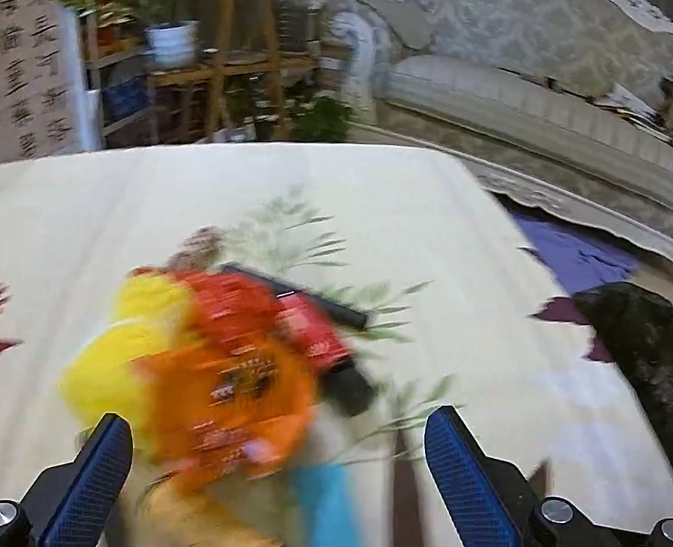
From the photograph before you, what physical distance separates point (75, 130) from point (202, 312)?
1150 millimetres

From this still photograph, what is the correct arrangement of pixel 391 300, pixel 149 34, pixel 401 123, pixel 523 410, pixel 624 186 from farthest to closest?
1. pixel 401 123
2. pixel 624 186
3. pixel 149 34
4. pixel 391 300
5. pixel 523 410

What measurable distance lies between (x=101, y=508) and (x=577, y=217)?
1.821 m

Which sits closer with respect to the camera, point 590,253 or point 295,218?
point 295,218

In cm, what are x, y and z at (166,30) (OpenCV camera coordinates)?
(-47.3, -72.5, 114.2)

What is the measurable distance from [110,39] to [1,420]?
1489 millimetres

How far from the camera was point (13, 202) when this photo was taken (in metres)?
0.330

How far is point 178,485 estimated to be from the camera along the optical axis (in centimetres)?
14.4

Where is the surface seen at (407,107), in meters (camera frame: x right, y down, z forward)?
(0.285, -0.638, 1.683)

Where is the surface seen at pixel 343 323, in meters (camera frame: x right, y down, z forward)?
(0.004, 0.028, 0.256)

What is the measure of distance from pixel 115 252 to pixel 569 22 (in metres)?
2.272

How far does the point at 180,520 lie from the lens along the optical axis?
0.137 meters

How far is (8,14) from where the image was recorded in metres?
0.730

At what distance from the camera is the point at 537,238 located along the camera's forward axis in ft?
5.120

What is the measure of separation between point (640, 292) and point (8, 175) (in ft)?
2.219

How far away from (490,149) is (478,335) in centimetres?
154.7

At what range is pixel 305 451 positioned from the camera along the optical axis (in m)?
0.191

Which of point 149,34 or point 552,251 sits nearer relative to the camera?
point 149,34

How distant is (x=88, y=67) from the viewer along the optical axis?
116.3 cm

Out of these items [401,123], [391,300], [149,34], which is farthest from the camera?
[401,123]

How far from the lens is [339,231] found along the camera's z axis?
0.334m

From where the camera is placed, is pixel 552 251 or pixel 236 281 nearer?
pixel 236 281

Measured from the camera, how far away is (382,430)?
204mm
